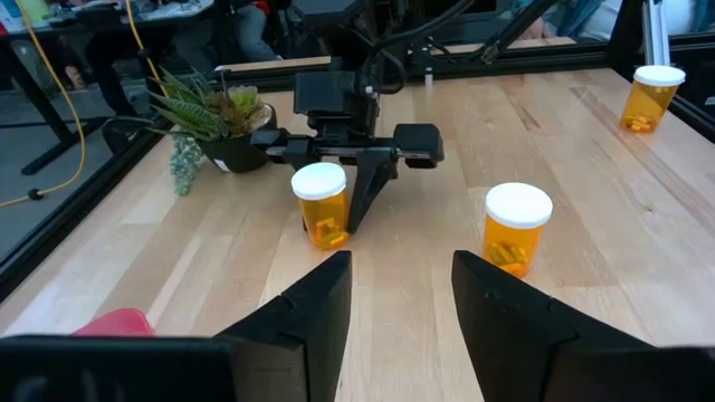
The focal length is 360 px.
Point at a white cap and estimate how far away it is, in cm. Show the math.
Pixel: (520, 206)
Edge pixels: (486, 205), (552, 205)
Size in pixels = 552 - 486 = 66 px
True size ~ 4.4 cm
Distance = focal length * true size / size in pixels = 360 * 4.4 / 66 = 24.0 cm
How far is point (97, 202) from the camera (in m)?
0.423
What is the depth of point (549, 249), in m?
0.305
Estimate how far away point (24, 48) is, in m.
2.229
